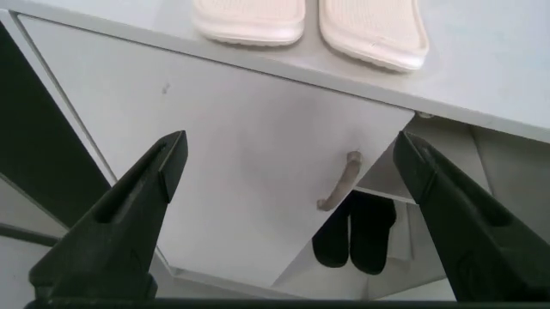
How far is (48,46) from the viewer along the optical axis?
22.2cm

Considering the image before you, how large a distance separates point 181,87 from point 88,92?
3.91 inches

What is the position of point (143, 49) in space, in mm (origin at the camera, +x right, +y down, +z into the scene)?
(-97, -77, 206)

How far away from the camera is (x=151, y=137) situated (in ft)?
0.97

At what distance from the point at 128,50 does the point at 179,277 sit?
800 millimetres

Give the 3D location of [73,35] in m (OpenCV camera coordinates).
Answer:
(-0.149, -0.088, 0.208)

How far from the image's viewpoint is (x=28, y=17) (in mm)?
203

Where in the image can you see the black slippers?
(352, 236)

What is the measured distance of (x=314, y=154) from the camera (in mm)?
268

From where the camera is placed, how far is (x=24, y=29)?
214 mm

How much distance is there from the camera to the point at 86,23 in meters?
0.20

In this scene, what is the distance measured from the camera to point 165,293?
0.82 metres

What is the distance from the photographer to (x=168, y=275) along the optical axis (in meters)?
0.85

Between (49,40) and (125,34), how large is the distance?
0.07 metres
